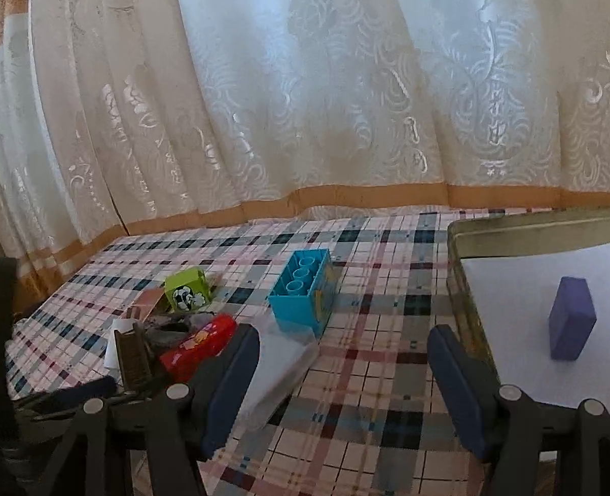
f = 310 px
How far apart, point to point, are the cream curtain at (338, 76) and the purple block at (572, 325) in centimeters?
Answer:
32.1 cm
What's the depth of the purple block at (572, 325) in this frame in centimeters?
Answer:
12.0 cm
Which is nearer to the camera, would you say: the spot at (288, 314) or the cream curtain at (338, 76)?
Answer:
the spot at (288, 314)
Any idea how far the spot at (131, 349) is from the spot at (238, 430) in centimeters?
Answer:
10.7 cm
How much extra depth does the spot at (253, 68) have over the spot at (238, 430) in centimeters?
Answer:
17.2 cm
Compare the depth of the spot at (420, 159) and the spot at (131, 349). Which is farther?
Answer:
the spot at (420, 159)
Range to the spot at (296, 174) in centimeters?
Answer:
41.4 cm
